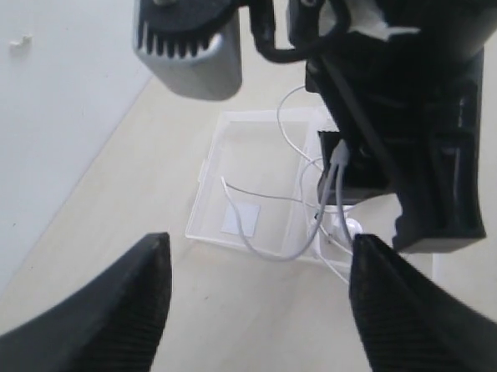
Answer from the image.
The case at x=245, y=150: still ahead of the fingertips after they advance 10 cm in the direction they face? Yes
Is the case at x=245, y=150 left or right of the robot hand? Left
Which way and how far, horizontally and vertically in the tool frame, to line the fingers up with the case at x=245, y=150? Left 1.4 cm; down 4.8 cm
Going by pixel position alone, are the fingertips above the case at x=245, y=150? No
